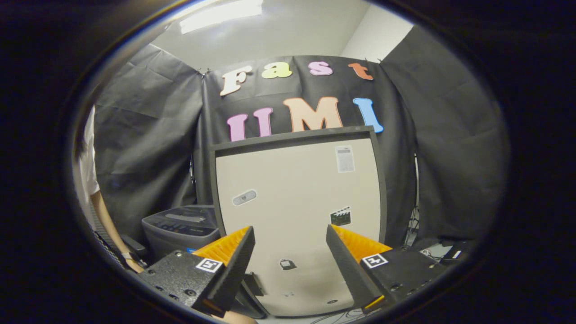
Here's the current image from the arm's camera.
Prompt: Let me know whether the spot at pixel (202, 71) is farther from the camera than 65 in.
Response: no

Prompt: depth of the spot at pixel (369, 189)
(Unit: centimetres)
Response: Its depth is about 27.7 cm.

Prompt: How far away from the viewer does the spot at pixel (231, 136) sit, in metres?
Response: About 0.838 m.

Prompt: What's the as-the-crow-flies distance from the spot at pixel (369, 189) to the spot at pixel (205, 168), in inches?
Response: Around 34.1 in.

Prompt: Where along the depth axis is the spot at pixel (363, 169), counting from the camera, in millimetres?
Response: Somewhere near 280 mm.

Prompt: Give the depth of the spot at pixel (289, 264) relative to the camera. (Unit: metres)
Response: Approximately 0.265 m.

